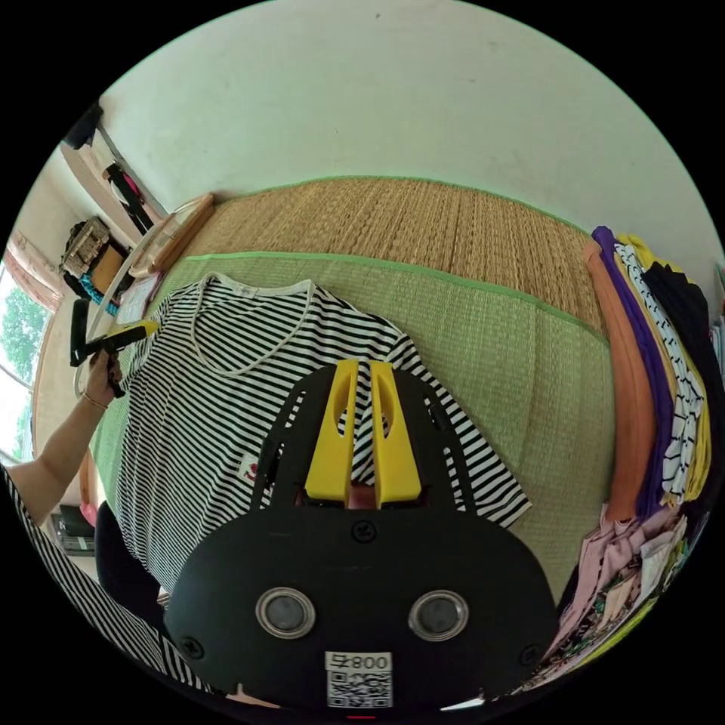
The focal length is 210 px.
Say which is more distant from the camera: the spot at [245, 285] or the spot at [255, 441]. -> the spot at [245, 285]
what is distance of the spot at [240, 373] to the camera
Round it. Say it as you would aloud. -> twenty-eight centimetres
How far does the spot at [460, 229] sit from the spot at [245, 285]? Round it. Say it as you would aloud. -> forty-one centimetres
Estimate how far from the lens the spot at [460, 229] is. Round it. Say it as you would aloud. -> thirty centimetres
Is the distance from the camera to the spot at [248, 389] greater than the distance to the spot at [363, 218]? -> no
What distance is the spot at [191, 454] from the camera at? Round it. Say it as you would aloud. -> twenty-six centimetres
